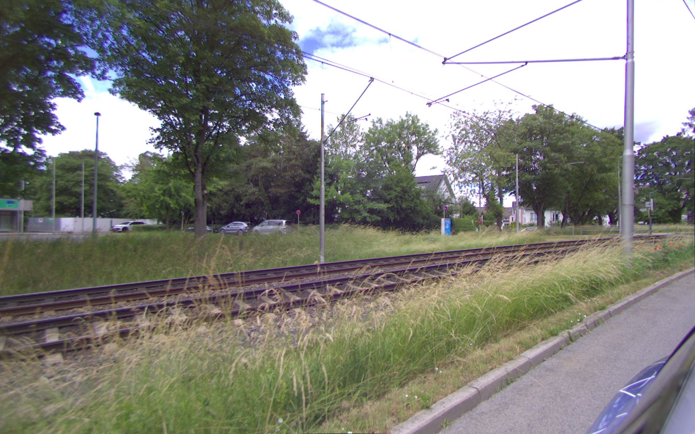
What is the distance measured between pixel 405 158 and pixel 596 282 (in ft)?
160

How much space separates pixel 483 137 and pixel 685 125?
47.5 metres

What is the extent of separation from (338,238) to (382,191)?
859 inches

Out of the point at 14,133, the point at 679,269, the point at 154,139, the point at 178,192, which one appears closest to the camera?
the point at 679,269

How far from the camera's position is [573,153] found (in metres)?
35.8

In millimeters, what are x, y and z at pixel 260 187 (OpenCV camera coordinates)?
(-10312, -3074, 45080)

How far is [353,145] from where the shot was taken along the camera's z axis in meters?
50.3

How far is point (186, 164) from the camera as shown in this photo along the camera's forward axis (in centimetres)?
1828

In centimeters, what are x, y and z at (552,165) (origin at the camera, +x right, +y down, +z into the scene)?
(2080, -453, 3561)

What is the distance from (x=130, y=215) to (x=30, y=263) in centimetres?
5476

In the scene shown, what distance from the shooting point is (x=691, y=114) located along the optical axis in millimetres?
56781

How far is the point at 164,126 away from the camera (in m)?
18.8

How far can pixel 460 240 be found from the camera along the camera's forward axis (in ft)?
81.9

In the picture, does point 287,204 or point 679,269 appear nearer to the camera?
point 679,269

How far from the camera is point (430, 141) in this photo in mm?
51736

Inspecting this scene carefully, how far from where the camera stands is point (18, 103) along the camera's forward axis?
1254 centimetres

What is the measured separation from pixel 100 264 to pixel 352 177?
94.0 feet

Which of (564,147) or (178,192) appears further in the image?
(564,147)

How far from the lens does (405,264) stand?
13.1m

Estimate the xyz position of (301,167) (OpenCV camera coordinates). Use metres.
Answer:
(-5.09, -5.34, 44.18)

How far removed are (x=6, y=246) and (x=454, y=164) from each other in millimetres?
28904

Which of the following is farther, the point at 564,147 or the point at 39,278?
the point at 564,147

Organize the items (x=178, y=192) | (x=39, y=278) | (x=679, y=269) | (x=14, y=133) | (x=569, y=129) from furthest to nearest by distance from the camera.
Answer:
1. (x=569, y=129)
2. (x=178, y=192)
3. (x=14, y=133)
4. (x=39, y=278)
5. (x=679, y=269)
